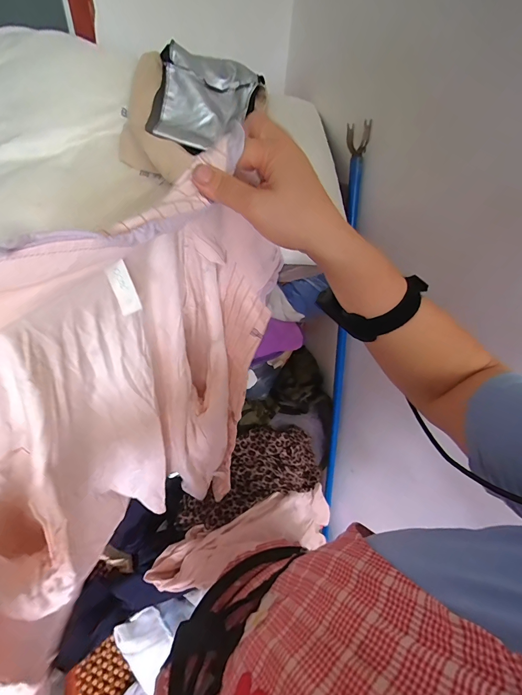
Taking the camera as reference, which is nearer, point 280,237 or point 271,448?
point 280,237

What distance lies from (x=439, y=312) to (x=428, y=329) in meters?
0.021

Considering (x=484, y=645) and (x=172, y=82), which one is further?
(x=172, y=82)

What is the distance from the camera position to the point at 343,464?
901mm

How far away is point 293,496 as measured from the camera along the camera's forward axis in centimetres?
78.1

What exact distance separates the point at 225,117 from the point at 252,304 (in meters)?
0.401

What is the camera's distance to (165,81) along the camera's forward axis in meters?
0.555

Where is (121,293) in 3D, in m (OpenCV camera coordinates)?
(-0.111, -0.043, 0.259)

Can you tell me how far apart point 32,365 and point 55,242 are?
0.084 m

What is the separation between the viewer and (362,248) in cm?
27.8

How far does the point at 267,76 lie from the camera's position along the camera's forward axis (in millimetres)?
716

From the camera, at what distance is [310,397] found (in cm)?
89.3

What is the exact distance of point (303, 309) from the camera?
736 mm

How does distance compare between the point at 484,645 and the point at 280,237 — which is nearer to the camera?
the point at 484,645

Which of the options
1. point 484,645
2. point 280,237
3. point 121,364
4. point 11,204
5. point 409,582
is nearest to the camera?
point 484,645

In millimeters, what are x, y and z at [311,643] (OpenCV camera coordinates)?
(32, 191, 209)

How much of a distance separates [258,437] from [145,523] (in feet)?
1.139

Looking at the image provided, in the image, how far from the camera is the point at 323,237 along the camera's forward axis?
26.2cm

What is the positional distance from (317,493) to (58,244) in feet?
2.783

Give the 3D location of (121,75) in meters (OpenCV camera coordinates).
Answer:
(-0.241, -0.469, 0.560)

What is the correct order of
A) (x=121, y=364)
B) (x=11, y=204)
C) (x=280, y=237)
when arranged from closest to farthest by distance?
(x=280, y=237) → (x=121, y=364) → (x=11, y=204)

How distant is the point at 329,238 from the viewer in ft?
0.860

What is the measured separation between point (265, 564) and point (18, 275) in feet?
1.294
